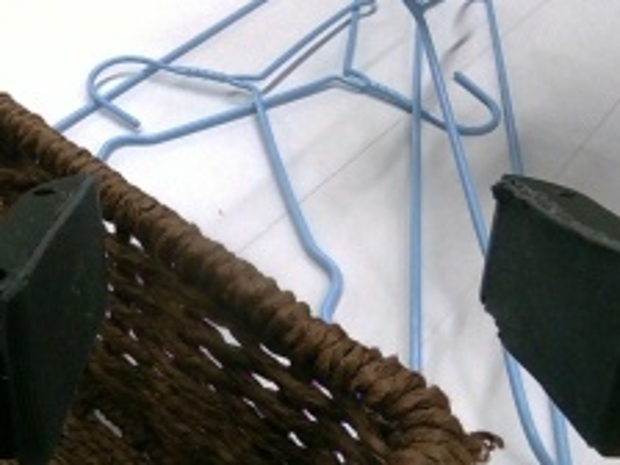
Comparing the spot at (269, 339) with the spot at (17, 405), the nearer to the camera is the spot at (17, 405).
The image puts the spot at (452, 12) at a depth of 476 millimeters.
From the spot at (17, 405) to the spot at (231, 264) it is 52 millimeters.
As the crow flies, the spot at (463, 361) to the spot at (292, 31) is 274 millimeters.
